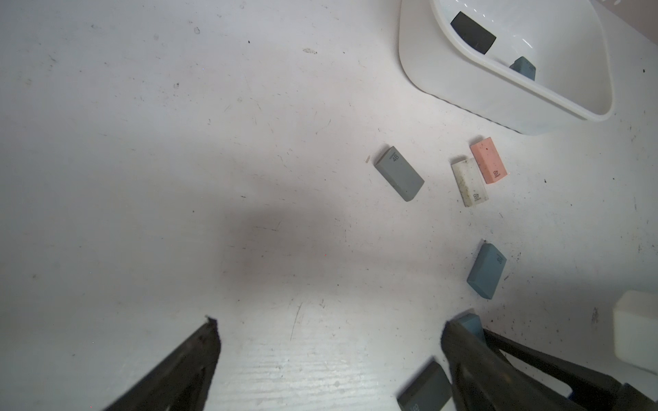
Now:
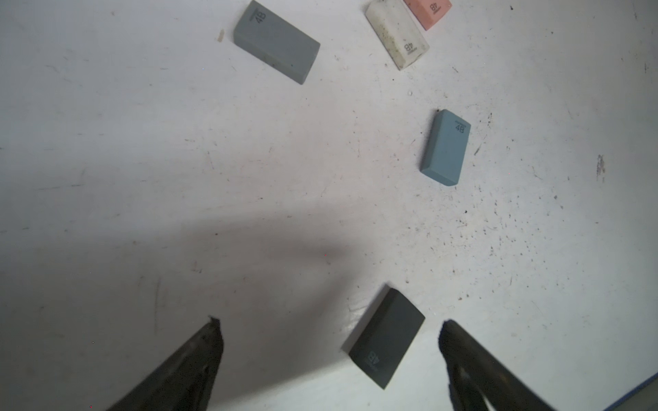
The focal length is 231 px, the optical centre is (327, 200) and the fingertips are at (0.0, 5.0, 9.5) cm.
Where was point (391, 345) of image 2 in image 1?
[429, 403]
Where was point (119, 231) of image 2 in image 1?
[288, 265]
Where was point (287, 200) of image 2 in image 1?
[382, 275]
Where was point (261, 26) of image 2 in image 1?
[394, 163]
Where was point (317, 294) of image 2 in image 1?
[386, 348]
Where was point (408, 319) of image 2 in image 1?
[443, 388]
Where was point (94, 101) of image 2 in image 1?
[295, 182]
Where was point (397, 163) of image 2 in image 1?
[452, 271]
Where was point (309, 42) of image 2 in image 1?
[419, 179]
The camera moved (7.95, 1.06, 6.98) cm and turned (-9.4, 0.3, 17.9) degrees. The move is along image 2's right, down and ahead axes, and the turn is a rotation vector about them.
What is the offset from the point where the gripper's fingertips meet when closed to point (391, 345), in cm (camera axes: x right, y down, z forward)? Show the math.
Same point in image 1: (429, 403)
Lens distortion: small
With the camera's turn undone = (429, 403) rotated by (9.4, -0.3, -17.9) degrees = (463, 309)
Disparity in x = 463 - 391 = 72 px
Pixels from centre = 463 - 327 = 136 px
Depth = (focal length · move right - pixels from centre · move ahead) / disparity = (231 · 7.95 - 136 · 6.98) / 72 = (1836.45 - 949.28) / 72 = 887.17 / 72 = 12.3 cm
Right of the camera ≈ 3.4 cm
Down from the camera ≈ 7.2 cm
From the fingertips = (right, down, depth) - fingertips = (3.4, 7.2, 12.3) - (0.0, 5.0, 9.5) = (3.4, 2.2, 2.8) cm
Between the fingers? no
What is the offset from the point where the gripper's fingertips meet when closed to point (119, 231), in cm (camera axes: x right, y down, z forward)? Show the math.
Same point in image 1: (288, 265)
Lens distortion: small
With the camera's turn undone = (288, 265) rotated by (9.4, -0.3, -17.9) degrees = (304, 235)
Disparity in x = 304 - 119 = 185 px
Pixels from centre = 304 - 327 = -23 px
Depth = (focal length · move right - pixels from centre · move ahead) / disparity = (231 · 7.95 - (-23) · 6.98) / 185 = (1836.45 - (-160.54)) / 185 = 1996.99 / 185 = 10.8 cm
Right of the camera ≈ -9.8 cm
Down from the camera ≈ 1.3 cm
From the fingertips = (right, down, depth) - fingertips = (-9.8, 1.3, 10.8) - (0.0, 5.0, 9.5) = (-9.8, -3.7, 1.3) cm
Between the fingers? no
